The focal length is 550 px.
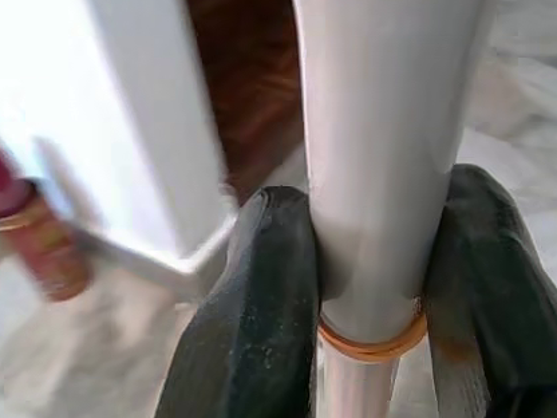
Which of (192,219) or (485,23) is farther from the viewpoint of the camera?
(192,219)

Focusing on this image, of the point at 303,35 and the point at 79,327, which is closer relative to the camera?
the point at 303,35

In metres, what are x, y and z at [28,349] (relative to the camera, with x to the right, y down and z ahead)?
(-0.434, 0.244, 1.009)

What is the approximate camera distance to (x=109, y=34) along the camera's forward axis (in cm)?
68.5

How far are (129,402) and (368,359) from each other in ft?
2.948

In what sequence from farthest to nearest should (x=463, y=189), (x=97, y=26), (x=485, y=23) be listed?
(x=97, y=26)
(x=463, y=189)
(x=485, y=23)

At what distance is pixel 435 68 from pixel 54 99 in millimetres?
867

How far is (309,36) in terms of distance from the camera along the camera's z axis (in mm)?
62

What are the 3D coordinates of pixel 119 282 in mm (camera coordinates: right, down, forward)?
(-302, 139, 1090)

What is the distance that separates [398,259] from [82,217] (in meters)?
1.057

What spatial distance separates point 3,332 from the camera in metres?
1.042

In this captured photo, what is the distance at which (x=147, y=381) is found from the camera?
938 millimetres

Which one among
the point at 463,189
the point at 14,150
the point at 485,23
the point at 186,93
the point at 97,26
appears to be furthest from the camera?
the point at 14,150

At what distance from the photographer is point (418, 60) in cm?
5.9

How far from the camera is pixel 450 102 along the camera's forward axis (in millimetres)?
64

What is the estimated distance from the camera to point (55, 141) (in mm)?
916

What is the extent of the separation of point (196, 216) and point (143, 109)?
0.231 metres

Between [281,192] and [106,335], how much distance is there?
3.246 feet

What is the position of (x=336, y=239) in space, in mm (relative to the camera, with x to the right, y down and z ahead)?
(9, 4, 81)

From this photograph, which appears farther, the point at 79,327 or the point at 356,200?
the point at 79,327

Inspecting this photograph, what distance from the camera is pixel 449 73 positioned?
0.199ft

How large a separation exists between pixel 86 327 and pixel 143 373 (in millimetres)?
155

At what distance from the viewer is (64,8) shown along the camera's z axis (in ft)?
2.198
